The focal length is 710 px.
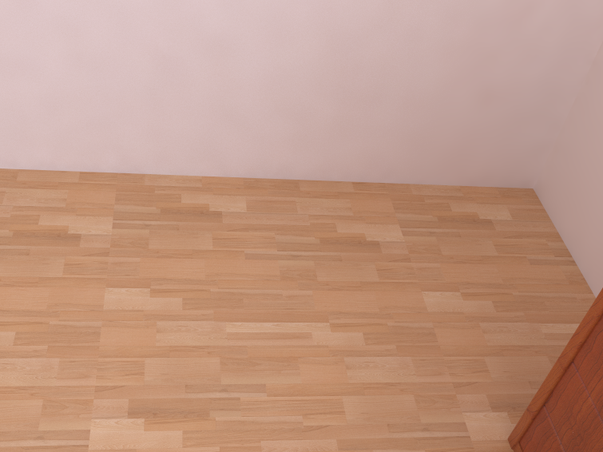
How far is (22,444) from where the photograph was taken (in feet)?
4.58

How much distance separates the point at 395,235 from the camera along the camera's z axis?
2.04 meters

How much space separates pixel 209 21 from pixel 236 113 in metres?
0.29

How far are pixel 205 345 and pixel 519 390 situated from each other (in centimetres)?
75

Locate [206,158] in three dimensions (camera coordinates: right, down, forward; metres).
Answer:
(-0.28, -0.20, 2.06)

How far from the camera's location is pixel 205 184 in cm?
208

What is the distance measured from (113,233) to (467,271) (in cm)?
97

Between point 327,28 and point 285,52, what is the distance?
0.41 ft

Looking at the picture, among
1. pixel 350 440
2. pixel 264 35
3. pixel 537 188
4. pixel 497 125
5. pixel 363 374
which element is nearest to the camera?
pixel 350 440

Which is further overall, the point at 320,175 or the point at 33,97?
the point at 320,175

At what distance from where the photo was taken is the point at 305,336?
1.71m

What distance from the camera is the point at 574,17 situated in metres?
1.90

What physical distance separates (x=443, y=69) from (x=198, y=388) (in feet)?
3.54

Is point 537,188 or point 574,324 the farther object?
point 537,188

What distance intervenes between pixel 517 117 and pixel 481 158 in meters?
0.17

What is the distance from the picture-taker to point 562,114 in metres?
2.12

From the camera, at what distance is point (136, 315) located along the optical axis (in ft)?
5.51

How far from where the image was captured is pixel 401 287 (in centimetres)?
188

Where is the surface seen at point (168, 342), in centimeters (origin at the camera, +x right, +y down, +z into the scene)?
(-31, 27, 163)

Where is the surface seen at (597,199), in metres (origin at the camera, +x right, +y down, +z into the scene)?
(0.81, -0.07, 1.97)

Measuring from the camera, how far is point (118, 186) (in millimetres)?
2012

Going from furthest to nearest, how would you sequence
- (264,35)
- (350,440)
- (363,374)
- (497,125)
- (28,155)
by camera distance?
(497,125) > (28,155) > (264,35) > (363,374) > (350,440)

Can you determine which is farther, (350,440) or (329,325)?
(329,325)
